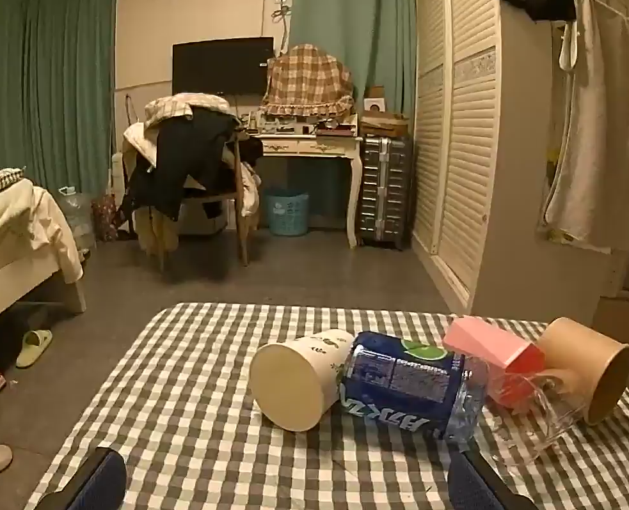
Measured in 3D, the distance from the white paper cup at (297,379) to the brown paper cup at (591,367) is 263 millimeters.
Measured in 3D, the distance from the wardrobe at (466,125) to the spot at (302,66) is 1328 millimeters.
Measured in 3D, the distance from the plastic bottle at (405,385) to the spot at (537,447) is 141 millimeters.
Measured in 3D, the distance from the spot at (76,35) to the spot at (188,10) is 1110 millimeters.
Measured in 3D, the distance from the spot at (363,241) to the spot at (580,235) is 1520 millimeters.
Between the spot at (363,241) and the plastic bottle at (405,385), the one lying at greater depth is the spot at (363,241).
